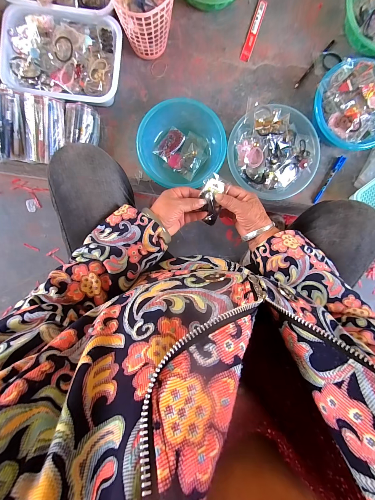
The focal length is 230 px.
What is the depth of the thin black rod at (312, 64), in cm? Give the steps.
Edges: (334, 39), (294, 88)
Actual size ≈ 18.2 cm
Size in the image = √((334 − 294)² + (88 − 39)²) = 63 px
Depth = focal length × actual size / size in the image = 230 × 18.2 / 63 = 66.4 cm
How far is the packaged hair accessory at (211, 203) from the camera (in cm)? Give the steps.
Edges: (217, 174), (205, 223)
Actual size ≈ 9.5 cm
Size in the image = √((217 − 205)² + (223 − 174)²) = 50 px
Depth = focal length × actual size / size in the image = 230 × 9.5 / 50 = 43.7 cm
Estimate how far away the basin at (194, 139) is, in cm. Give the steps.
Edges: (135, 143), (227, 143)
Actual size ≈ 24.6 cm
Size in the image = 227 − 135 = 92 px
Depth = focal length × actual size / size in the image = 230 × 24.6 / 92 = 61.5 cm
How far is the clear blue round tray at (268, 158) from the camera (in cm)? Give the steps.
Edges: (275, 104), (275, 201)
Actual size ≈ 26.6 cm
Size in the image = 201 − 104 = 97 px
Depth = focal length × actual size / size in the image = 230 × 26.6 / 97 = 63.1 cm
